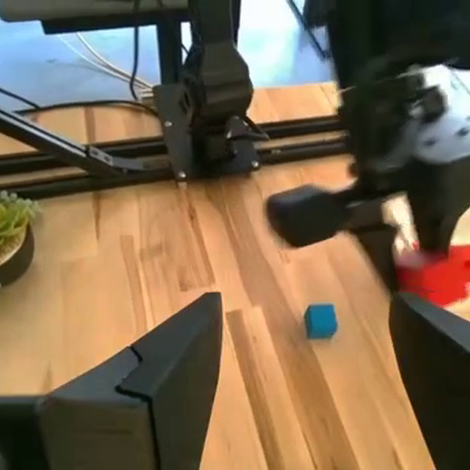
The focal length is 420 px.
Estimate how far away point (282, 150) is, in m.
0.659
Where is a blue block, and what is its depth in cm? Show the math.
Location: (319, 317)
Endpoints: (320, 304), (320, 337)
Size in pixels = 337 − 304 = 33 px
Real size ≈ 3.7 cm
Distance = focal length × real size / size in pixels = 420 × 3.7 / 33 = 47.1 cm
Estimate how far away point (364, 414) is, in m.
0.454
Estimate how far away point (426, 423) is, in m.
0.087
